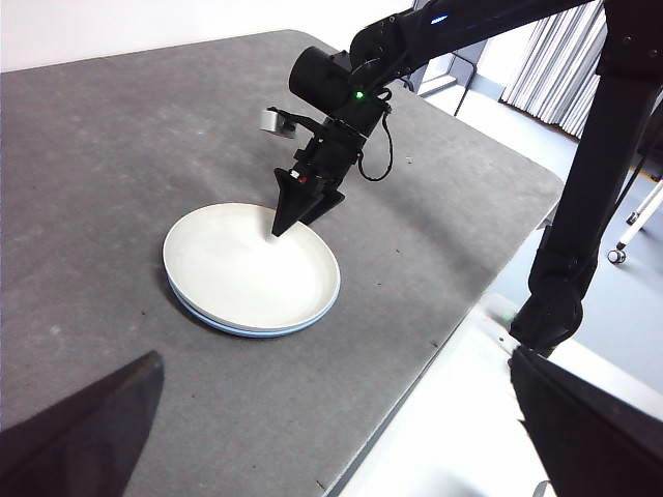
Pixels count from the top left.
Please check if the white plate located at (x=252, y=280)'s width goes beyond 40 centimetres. No
